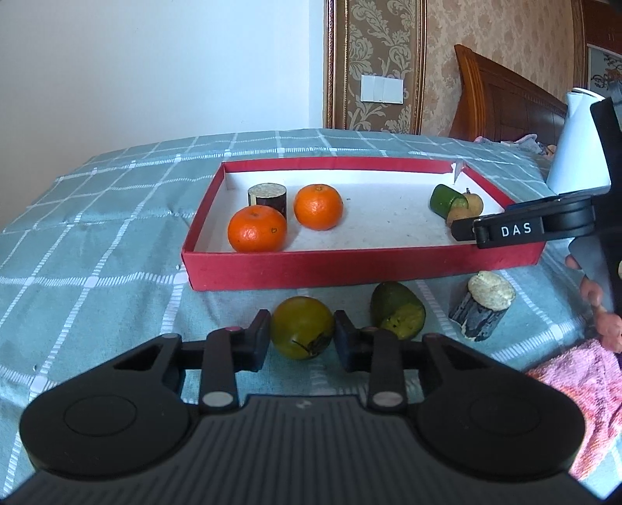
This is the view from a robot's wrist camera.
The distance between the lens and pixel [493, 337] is 156 millimetres.
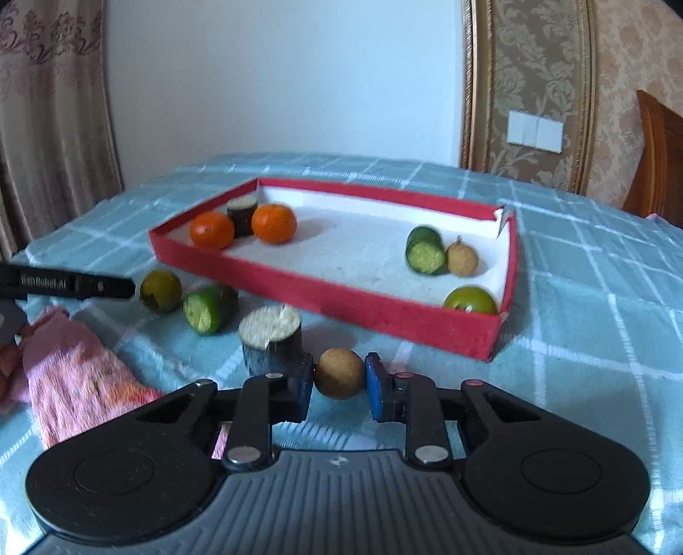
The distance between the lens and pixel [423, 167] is 566 millimetres.
